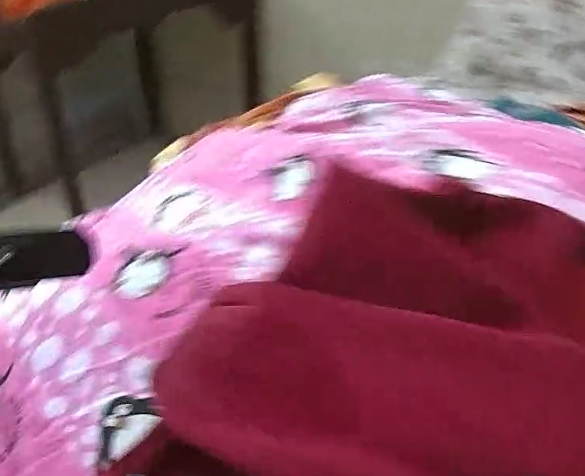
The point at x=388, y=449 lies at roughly 15 cm from the camera.
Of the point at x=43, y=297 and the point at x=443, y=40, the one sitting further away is the point at x=443, y=40.
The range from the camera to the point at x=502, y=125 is 35 cm.
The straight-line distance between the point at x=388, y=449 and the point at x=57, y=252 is 14 cm.
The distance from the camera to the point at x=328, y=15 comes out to 146 cm.
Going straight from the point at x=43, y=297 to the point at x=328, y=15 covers 143 cm.
